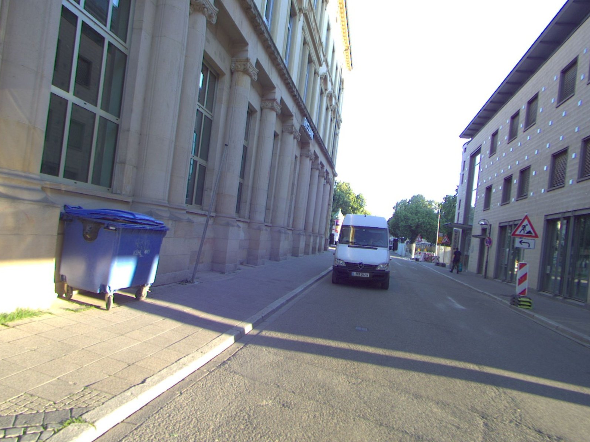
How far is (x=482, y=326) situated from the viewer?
26.0ft

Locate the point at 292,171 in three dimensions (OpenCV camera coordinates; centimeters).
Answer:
(-13, -224, 1726)

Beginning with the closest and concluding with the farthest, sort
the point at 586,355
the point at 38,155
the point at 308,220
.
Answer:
the point at 38,155, the point at 586,355, the point at 308,220

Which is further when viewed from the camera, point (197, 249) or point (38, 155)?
point (197, 249)

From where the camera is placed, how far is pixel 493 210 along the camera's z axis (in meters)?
23.7

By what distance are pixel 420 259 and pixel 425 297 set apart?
32624 millimetres

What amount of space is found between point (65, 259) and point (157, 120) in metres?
3.05

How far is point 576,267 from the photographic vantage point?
1396cm

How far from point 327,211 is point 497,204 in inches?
492

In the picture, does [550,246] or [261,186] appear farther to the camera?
[550,246]

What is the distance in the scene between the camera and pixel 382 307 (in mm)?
8664

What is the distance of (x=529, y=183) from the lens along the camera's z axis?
18505mm

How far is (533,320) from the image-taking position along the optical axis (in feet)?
33.2

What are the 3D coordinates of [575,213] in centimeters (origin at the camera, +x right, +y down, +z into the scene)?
(1057, -27, 1403)

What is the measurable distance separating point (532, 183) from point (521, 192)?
1.74 m

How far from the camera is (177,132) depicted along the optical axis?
761cm

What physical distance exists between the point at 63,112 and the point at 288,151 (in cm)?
1156

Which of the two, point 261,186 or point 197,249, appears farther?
point 261,186

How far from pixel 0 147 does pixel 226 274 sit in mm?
6377

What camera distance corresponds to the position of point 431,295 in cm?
1164

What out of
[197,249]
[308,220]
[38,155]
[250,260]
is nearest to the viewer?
[38,155]

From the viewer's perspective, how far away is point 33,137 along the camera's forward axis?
428cm

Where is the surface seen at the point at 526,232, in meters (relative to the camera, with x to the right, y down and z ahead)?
(7.59, 0.36, 12.16)
